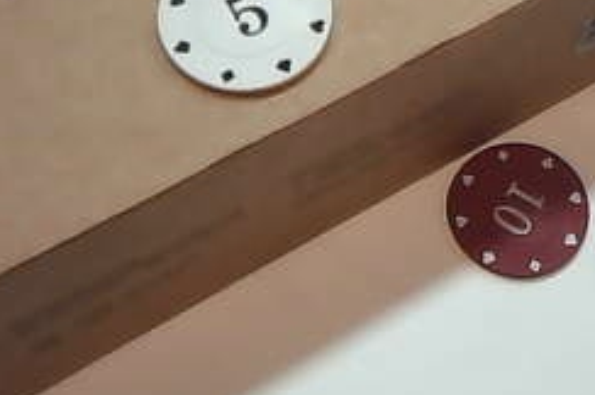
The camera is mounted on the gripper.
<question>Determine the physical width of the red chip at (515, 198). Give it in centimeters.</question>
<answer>3.9 centimeters</answer>
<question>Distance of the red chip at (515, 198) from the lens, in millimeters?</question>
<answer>300 millimeters</answer>
